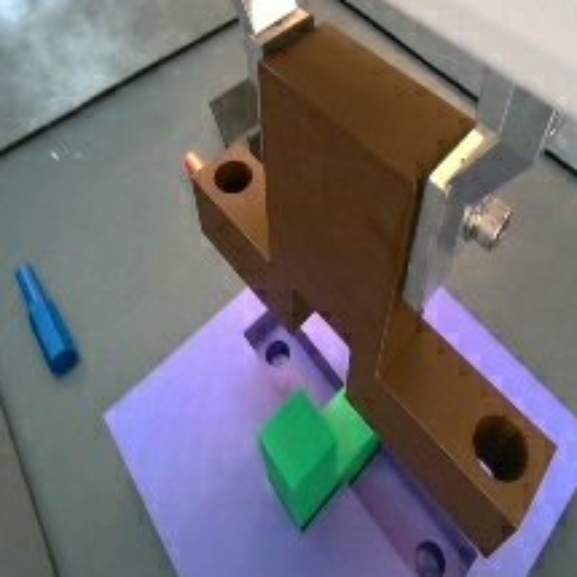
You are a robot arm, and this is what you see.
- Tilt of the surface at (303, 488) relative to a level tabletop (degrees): 87 degrees
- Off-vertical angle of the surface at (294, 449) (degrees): 90 degrees
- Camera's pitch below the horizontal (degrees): 52 degrees
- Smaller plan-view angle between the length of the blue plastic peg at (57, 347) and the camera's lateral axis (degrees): 51 degrees
